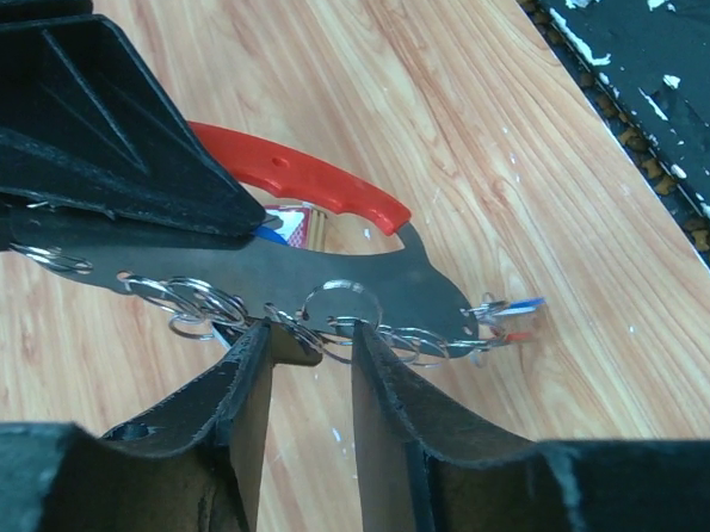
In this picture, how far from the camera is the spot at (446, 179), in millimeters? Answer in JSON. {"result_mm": 299}
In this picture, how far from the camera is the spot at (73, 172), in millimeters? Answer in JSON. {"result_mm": 124}
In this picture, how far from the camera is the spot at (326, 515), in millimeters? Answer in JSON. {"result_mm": 314}
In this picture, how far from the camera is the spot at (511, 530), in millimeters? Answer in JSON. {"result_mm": 43}
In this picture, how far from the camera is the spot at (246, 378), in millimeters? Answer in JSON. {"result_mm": 99}
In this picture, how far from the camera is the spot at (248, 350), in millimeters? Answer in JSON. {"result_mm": 117}
